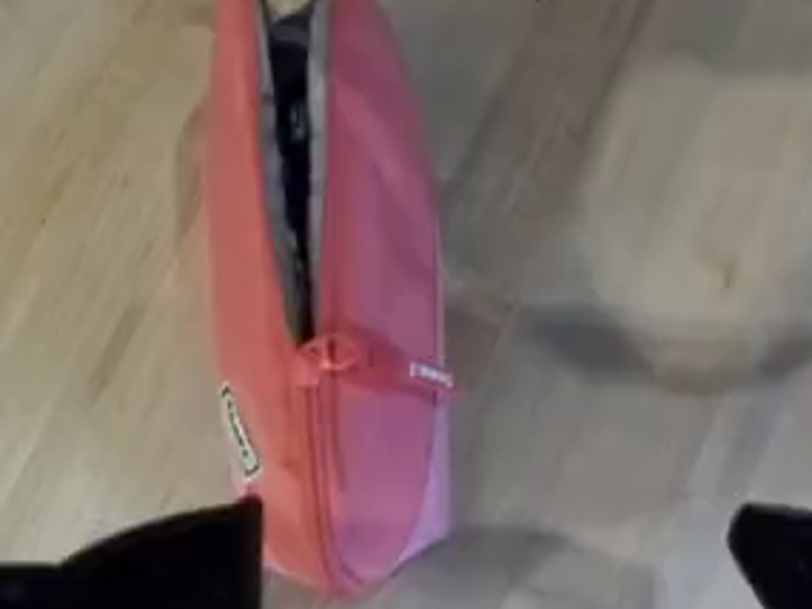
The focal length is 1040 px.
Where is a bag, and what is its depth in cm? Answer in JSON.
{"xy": [326, 311], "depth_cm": 33.8}
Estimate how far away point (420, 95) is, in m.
0.45
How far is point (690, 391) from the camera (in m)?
0.42
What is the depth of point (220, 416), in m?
0.42
